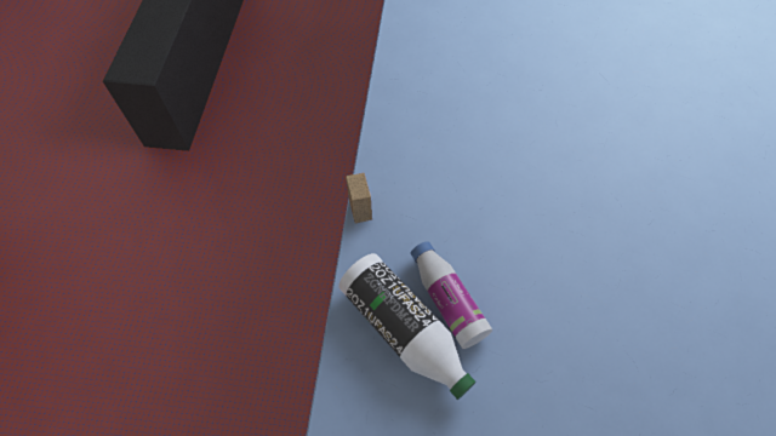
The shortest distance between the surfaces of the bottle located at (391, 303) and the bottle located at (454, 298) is 0.7 cm.
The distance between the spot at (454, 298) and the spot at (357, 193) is 18.7 cm.
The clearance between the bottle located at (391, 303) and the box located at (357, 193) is 7.4 cm.
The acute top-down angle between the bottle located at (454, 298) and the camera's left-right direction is 62°.
